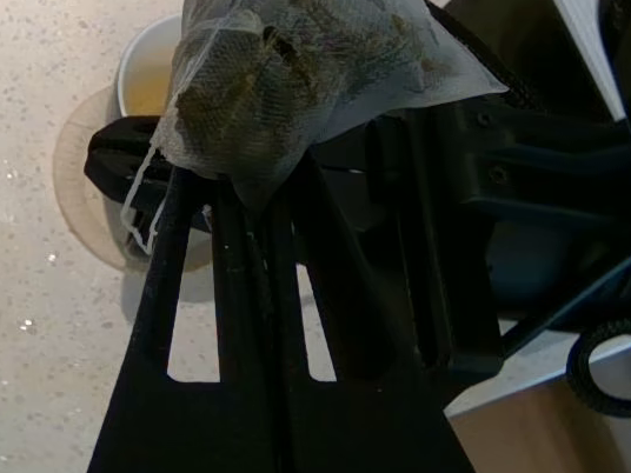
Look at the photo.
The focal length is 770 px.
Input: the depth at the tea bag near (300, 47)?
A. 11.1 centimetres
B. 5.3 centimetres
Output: A
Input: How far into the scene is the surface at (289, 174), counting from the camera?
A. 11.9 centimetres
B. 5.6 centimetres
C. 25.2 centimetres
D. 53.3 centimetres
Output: A
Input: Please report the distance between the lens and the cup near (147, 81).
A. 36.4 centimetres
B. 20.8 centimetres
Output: A
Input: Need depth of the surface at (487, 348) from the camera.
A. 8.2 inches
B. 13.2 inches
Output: A
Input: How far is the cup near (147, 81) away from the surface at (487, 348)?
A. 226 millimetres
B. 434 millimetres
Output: A
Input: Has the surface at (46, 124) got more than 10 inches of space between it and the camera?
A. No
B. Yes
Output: B
